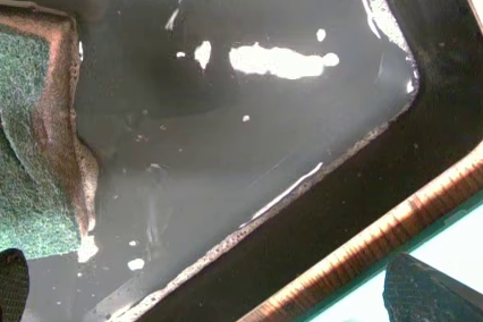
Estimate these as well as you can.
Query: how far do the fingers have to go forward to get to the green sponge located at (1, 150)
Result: Close to 0.047 metres.
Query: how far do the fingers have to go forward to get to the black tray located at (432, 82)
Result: Close to 0.088 metres.
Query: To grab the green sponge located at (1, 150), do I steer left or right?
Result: Left, judging by the image.
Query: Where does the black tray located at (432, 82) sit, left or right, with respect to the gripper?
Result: I'm going with right.
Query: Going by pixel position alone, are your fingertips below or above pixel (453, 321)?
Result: In the image, the fingertips are above pixel (453, 321).
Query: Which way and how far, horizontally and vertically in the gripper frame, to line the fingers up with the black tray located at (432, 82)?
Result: The gripper should go 0.102 metres to the right and 0.023 metres up.
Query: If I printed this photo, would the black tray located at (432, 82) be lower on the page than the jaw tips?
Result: No.
